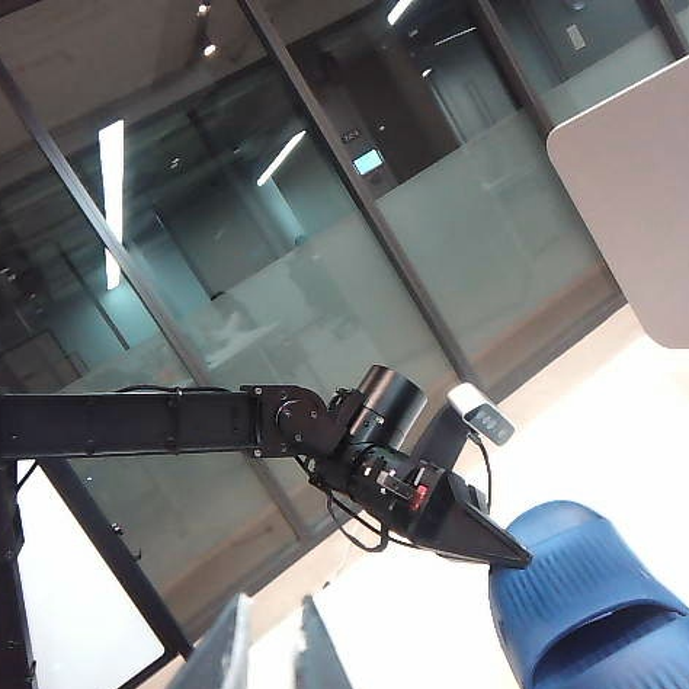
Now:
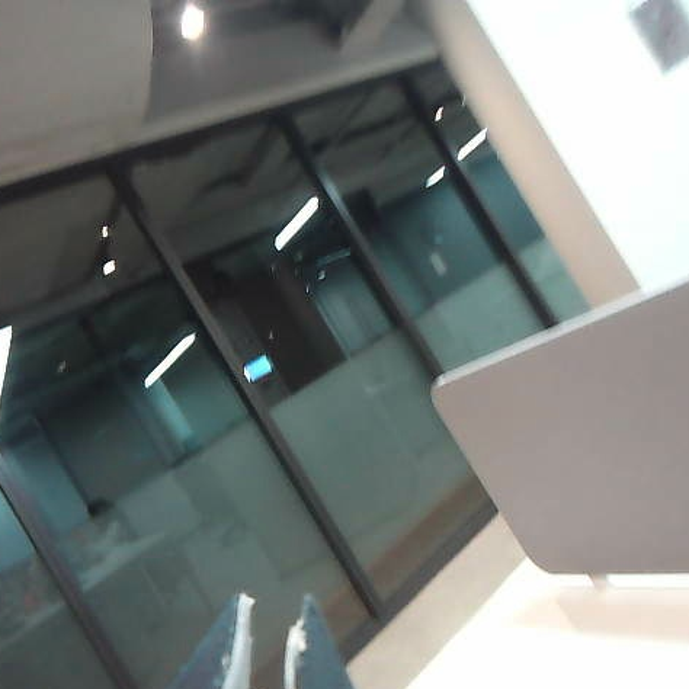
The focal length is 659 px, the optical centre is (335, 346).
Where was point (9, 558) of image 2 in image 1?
[144, 341]
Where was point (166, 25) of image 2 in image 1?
out of view
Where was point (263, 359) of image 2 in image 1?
[373, 152]
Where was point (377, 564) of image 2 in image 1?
[482, 357]
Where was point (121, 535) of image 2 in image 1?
[242, 324]
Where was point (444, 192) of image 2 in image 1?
out of view
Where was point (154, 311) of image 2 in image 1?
[260, 100]
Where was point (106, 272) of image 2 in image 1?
[208, 57]
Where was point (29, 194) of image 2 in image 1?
out of view
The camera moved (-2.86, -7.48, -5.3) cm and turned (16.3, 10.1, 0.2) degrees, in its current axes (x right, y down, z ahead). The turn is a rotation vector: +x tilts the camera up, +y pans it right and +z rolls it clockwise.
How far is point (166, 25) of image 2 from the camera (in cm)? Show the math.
Match in image 1: out of view, so can't triangulate
Depth by eye ≈ 302.5 cm
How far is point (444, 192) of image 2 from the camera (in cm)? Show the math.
Match in image 1: out of view, so can't triangulate
Depth by eye ≈ 416.2 cm
